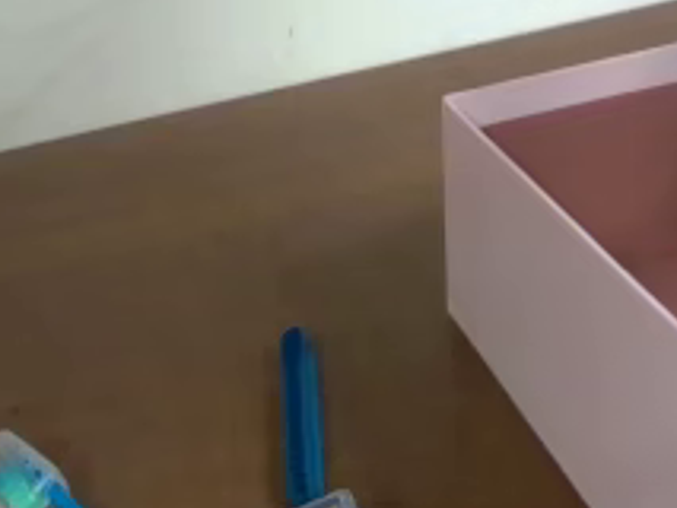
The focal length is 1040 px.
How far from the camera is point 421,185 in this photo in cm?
51.8

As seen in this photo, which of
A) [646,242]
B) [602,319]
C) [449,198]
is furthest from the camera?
[646,242]

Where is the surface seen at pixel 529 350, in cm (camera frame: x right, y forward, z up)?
(5.8, 34.9, -3.1)

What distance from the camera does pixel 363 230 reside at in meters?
0.49

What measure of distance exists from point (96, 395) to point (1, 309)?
0.286ft

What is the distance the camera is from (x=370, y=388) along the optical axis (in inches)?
15.33

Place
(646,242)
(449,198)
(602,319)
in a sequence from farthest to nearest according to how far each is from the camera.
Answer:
(646,242) > (449,198) > (602,319)

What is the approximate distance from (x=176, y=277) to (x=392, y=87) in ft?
0.70

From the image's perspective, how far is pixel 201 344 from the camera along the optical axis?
0.42 meters

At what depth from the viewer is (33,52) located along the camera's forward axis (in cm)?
58.1

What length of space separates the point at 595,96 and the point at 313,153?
0.651 ft

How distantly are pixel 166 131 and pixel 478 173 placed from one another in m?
0.29

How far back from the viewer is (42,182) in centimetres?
56.3

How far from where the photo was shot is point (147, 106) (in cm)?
61.9

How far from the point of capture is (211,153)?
0.57 meters

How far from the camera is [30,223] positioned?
519mm

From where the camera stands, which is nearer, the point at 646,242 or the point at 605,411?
the point at 605,411

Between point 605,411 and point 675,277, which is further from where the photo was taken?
point 675,277

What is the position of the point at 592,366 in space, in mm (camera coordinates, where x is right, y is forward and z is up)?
(68, 307, -31)

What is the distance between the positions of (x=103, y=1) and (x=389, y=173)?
0.20 metres

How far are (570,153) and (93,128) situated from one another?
1.051 ft

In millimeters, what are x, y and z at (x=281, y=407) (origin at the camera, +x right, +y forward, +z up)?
(-22, 381, -56)
